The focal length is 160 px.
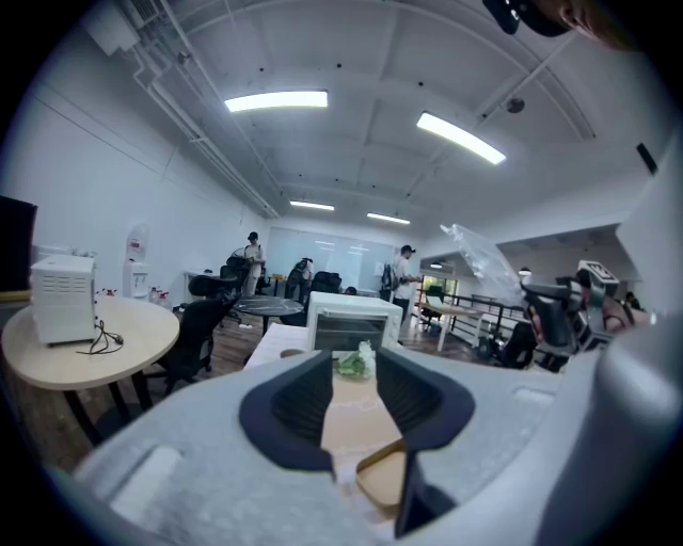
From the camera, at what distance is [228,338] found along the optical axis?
1826 millimetres

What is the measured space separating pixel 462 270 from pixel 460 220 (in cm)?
165.6

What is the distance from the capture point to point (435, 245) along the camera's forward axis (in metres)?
4.812

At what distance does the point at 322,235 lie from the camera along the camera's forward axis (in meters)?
5.129

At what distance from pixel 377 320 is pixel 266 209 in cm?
487.3

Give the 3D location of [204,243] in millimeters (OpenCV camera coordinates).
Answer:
(-2915, -524, 2608)

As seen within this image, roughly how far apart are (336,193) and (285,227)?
78.66 inches

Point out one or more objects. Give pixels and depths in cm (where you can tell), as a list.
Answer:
- white toaster oven [351,319]: 67.5 cm
- thin clear plastic bag [476,256]
- shallow tan tray [385,476]

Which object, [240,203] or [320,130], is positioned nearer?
[320,130]

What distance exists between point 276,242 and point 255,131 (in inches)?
127.33

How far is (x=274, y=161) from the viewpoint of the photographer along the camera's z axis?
11.293 feet

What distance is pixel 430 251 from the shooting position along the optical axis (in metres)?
5.026

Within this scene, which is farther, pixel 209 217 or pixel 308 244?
pixel 308 244

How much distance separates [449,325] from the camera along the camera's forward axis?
3495 mm

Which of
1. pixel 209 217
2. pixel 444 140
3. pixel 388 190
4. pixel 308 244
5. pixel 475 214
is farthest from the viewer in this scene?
pixel 308 244

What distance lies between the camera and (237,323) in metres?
2.369

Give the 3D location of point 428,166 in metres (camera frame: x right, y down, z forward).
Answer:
(1.800, -2.303, 3.025)

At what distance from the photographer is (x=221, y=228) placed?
304.8 centimetres
